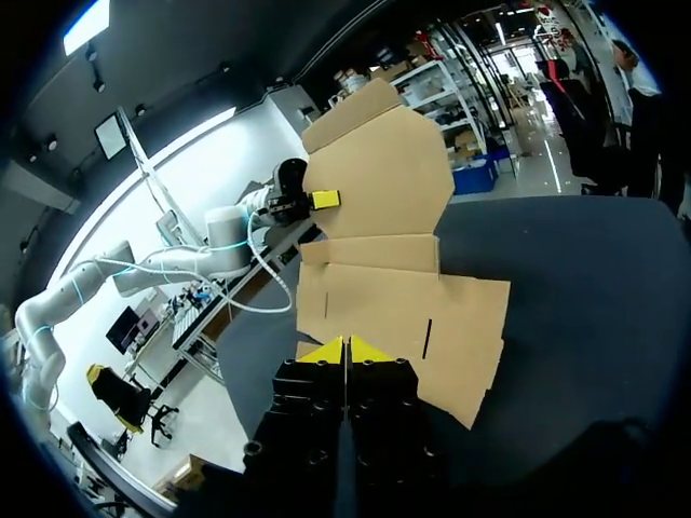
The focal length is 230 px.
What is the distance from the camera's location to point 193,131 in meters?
2.21

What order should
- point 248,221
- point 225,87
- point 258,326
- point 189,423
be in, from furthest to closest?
point 225,87 → point 189,423 → point 258,326 → point 248,221

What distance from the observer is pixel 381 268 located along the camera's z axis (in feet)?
0.88

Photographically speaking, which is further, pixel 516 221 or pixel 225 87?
pixel 225 87

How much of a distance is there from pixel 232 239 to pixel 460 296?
443 mm

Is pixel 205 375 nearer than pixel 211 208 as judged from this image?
Yes

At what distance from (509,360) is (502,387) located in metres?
0.03

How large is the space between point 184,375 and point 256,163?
3443 millimetres

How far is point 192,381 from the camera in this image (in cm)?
208.8

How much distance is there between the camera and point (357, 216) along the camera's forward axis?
0.29 metres

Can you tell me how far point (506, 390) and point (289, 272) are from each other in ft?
2.38

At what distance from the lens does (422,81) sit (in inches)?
75.34

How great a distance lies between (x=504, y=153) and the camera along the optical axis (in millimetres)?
1753

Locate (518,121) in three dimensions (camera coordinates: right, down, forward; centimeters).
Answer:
(343.2, -276.3, 294.2)

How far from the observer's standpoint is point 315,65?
9.173 ft

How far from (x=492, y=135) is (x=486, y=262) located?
249.6cm

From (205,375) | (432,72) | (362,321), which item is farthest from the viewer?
(205,375)

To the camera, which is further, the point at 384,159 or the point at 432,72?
the point at 432,72

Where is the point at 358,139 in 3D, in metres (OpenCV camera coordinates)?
(0.014, -0.143, 0.246)

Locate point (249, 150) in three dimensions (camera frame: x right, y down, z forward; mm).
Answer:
(-1556, -1731, 3096)

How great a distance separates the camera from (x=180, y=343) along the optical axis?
3.501 ft

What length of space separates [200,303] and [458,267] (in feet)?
5.24

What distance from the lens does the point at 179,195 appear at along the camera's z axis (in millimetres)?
2519
